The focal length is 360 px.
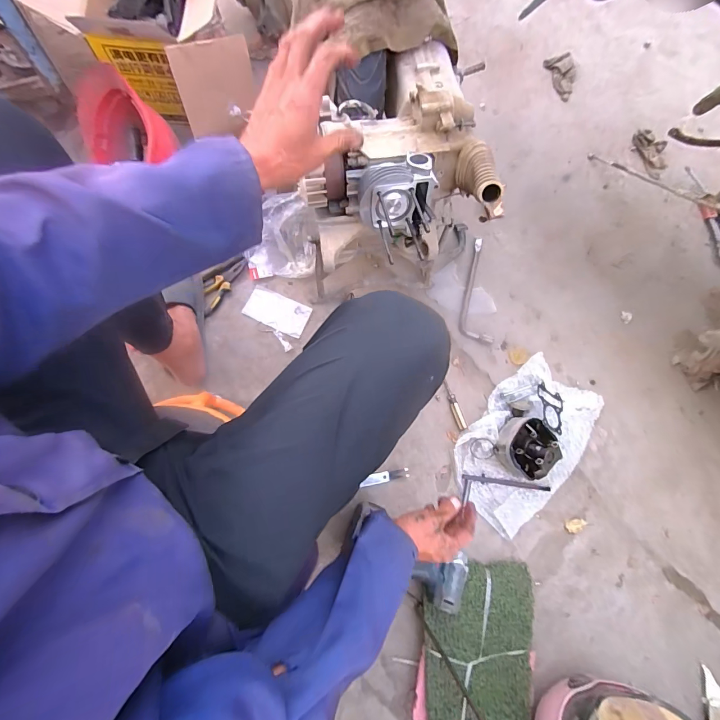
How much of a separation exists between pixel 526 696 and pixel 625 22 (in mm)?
1661

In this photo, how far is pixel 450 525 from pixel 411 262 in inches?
20.27

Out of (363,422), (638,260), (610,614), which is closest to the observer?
(363,422)

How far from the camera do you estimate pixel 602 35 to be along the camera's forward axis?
1.012m

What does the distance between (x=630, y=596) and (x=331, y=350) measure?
34.02 inches

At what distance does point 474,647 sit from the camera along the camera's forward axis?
2.206 ft

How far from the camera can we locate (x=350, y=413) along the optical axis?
0.326 meters

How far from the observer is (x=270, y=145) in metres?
0.373

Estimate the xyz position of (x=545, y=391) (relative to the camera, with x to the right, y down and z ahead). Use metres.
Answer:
(0.406, 0.070, 0.796)

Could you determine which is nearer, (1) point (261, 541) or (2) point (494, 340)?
(1) point (261, 541)

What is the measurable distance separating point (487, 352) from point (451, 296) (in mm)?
157

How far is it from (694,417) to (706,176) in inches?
24.32

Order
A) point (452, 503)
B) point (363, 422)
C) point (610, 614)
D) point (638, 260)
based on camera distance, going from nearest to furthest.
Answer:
point (363, 422) < point (452, 503) < point (610, 614) < point (638, 260)

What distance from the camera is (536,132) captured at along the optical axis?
96.9cm

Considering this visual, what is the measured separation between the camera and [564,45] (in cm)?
102.2

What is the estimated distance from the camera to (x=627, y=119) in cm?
95.9

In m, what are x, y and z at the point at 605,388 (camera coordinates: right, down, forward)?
(0.557, 0.064, 0.825)

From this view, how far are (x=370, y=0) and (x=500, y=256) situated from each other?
1.829 feet

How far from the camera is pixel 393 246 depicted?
2.370ft

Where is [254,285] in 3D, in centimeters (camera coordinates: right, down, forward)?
(-24.1, -17.0, 82.7)

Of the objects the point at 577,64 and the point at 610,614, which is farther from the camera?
the point at 577,64

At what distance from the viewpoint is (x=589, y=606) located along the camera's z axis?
0.732 meters
